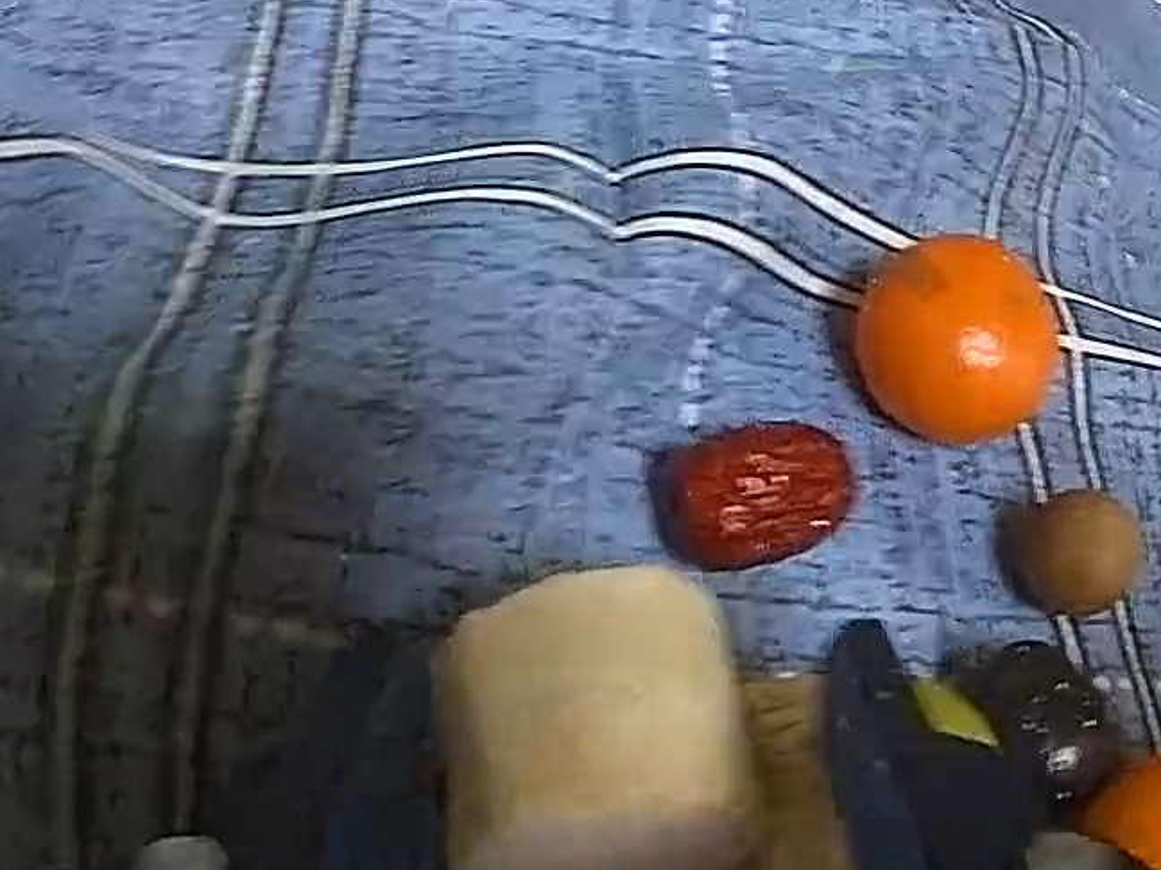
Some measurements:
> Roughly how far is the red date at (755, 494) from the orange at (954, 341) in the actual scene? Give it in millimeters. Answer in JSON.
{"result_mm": 45}
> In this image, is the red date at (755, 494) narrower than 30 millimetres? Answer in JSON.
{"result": true}
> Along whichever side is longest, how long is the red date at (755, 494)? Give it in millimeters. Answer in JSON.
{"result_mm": 29}
